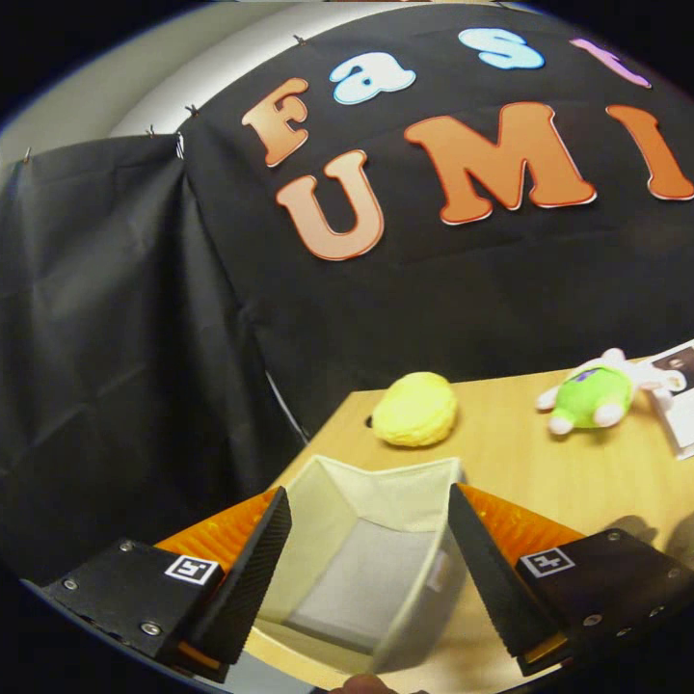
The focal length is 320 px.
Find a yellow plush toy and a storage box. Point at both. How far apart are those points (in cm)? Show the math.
Yellow plush toy: at (415, 409), depth ~ 52.0 cm
Storage box: at (367, 569), depth ~ 31.9 cm
Gap in the image plane ~ 22.7 cm
Depth gap = 52.0 - 31.9 = 20.1 cm
Total distance = sqrt(gap in the image plane**2 + depth gap**2) = sqrt(22.7**2 + 20.1**2) = 30.3 cm
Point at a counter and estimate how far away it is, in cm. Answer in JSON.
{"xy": [589, 482], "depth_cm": 31.8}
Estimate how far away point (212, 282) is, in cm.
89.1
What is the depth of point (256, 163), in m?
0.751
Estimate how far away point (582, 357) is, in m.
0.628
